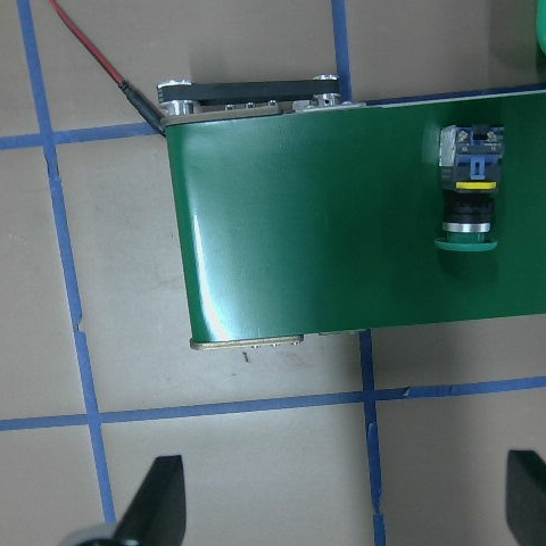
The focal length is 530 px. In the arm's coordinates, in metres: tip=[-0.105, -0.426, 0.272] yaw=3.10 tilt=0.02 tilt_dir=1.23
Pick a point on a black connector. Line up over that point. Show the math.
Black connector: pixel (146, 108)
Going straight down, the gripper lands at: (322, 317)
Error right in the image ≈ -0.133 m
Error up in the image ≈ 0.154 m
Image right, in the arm's axes = (cos(yaw), sin(yaw)) = (cos(3.10), sin(3.10)) = (-0.999, 0.042)
Image up, in the arm's axes = (-sin(yaw), cos(yaw)) = (-0.042, -0.999)
Move = error right × image right + error up × image up = -0.133 × (-0.999, 0.042) + 0.154 × (-0.042, -0.999) = (0.126, -0.159) m
Goal = tip + move = (-0.105, -0.426) + (0.126, -0.159) = (0.021, -0.585) m
Distance to move = √(0.126² + (-0.159)²) = 0.203 m
Lined up to begin with (within 0.02 m)? 0.203 ≥ 0.02, so no
